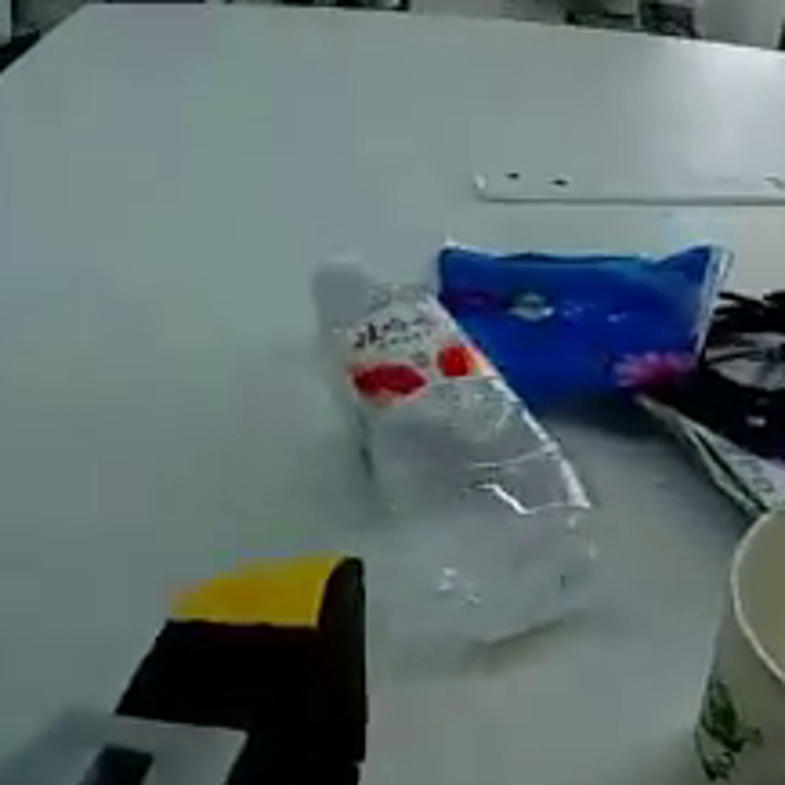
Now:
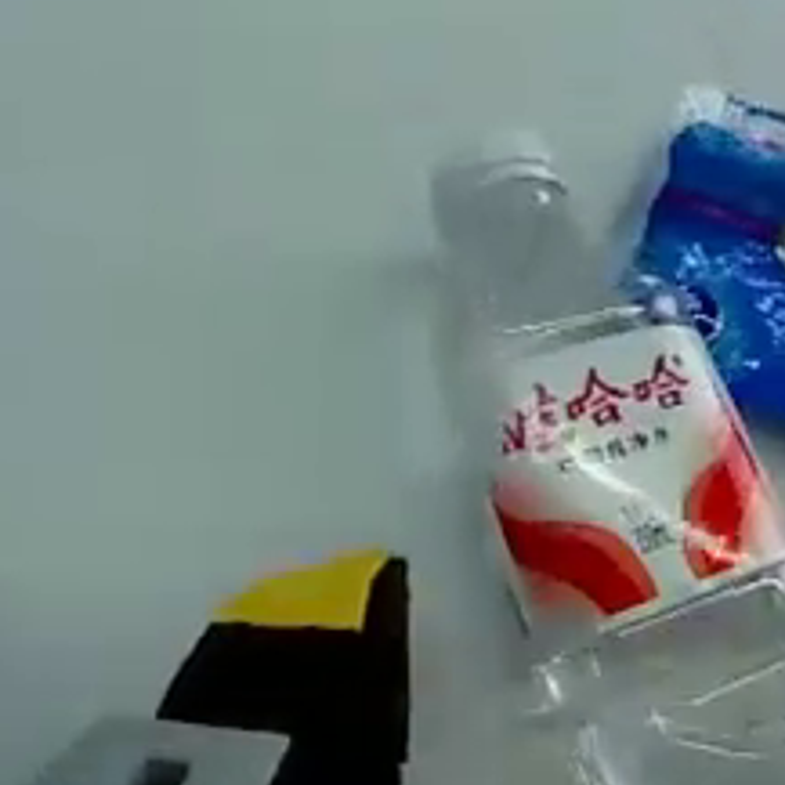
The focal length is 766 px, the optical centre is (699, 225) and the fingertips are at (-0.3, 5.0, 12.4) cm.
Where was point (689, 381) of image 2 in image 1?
[470, 362]
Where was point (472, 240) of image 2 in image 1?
[330, 298]
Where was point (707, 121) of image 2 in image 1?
[458, 248]
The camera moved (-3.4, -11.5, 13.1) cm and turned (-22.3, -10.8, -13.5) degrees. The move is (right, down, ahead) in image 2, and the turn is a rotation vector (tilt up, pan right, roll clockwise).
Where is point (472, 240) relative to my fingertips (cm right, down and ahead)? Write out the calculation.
In image 1: (330, 298)
Lens distortion: noticeable, but triangulation still works here
With the camera's turn undone = (330, 298) rotated by (22.3, 10.8, 13.5) degrees = (508, -72)
Shift in y = -72 - 240 = -312 px
Pixels from centre = -72 - 225 = -297 px
Depth = (focal length * move down - pixels from centre * move ahead) / shift = (766 * (-11.5) - (-297) * 13.1) / (-312) = (-8809 - (-3890.7)) / (-312) = -4918.3 / (-312) = 15.8 cm
Right of the camera = (x - centre x) * depth / focal length = (472 - 699) * 15.8 / 766 = -4.7 cm
Down from the camera = (y - centre y) * depth / focal length = (240 - 225) * 15.8 / 766 = 0.3 cm
Offset = (right, down, depth) - fingertips = (-4.7, 0.3, 15.8) - (-0.3, 5.0, 12.4) = (-4.4, -4.7, 3.4) cm
Between the fingers? no
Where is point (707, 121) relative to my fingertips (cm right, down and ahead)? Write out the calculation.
In image 1: (458, 248)
Lens distortion: small
With the camera's turn undone = (458, 248) rotated by (22.3, 10.8, 13.5) degrees = (635, -99)
Shift in y = -99 - 121 = -220 px
Pixels from centre = -99 - 225 = -324 px
Depth = (focal length * move down - pixels from centre * move ahead) / shift = (766 * (-11.5) - (-324) * 13.1) / (-220) = (-8809 - (-4244.4)) / (-220) = -4564.6 / (-220) = 20.7 cm
Right of the camera = (x - centre x) * depth / focal length = (707 - 699) * 20.7 / 766 = 0.2 cm
Down from the camera = (y - centre y) * depth / focal length = (121 - 225) * 20.7 / 766 = -2.8 cm
Offset = (right, down, depth) - fingertips = (0.2, -2.8, 20.7) - (-0.3, 5.0, 12.4) = (0.5, -7.8, 8.3) cm
Between the fingers? no
